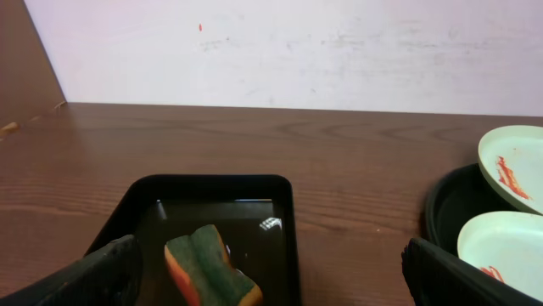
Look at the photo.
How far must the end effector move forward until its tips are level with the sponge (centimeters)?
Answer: 8.5 centimeters
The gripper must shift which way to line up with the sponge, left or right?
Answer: Left
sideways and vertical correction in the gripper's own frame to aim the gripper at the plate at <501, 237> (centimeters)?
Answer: Right by 24.5 centimeters and down by 13.9 centimeters
